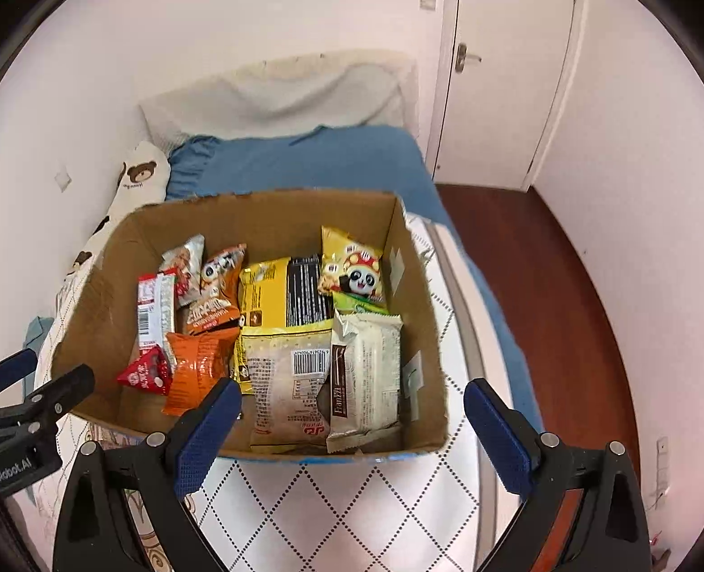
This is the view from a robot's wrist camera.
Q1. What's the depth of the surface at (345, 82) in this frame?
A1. 1171 millimetres

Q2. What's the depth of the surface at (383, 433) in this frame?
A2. 230 millimetres

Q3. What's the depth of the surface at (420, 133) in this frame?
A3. 1513 millimetres

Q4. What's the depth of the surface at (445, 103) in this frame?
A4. 1340 millimetres

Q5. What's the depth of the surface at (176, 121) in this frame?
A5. 1185 millimetres

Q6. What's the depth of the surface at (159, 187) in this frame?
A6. 1053 millimetres

